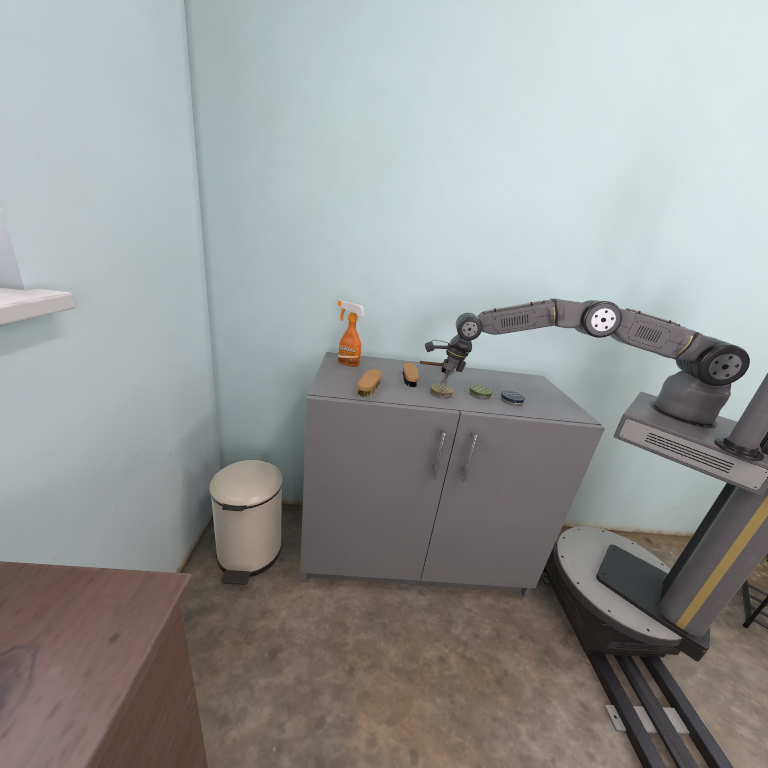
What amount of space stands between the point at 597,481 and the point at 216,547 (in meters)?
1.71

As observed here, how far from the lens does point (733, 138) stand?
3.624ft

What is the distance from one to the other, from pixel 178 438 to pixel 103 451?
1.134 feet

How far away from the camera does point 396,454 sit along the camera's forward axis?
1056 millimetres

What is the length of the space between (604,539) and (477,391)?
0.87 metres

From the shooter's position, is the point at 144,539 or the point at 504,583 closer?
the point at 144,539

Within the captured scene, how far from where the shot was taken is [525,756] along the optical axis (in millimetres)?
930

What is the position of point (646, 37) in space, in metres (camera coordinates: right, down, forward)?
(0.770, -1.016, 1.001)

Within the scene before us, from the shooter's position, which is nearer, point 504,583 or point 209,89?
point 209,89

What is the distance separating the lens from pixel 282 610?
1.20m

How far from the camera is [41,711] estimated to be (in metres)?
0.32

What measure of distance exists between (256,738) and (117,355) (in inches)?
41.44

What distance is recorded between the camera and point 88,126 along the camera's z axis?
0.69 metres

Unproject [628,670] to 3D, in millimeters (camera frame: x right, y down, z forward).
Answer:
(814, 954, 1137)

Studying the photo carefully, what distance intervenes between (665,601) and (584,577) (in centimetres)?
22.0

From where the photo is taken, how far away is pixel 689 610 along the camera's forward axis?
1.02 m

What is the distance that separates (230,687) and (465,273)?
1.51 m

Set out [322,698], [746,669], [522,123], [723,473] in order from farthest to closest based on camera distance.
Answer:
1. [746,669]
2. [522,123]
3. [322,698]
4. [723,473]

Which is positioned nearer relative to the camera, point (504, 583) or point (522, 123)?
point (522, 123)

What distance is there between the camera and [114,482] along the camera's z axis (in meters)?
0.88

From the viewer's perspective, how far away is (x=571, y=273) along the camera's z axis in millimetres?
1261

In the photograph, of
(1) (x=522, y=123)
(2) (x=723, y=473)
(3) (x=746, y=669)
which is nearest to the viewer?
(2) (x=723, y=473)

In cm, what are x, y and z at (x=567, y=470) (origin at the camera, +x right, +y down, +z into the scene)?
(58.8, 27.7, 109.3)
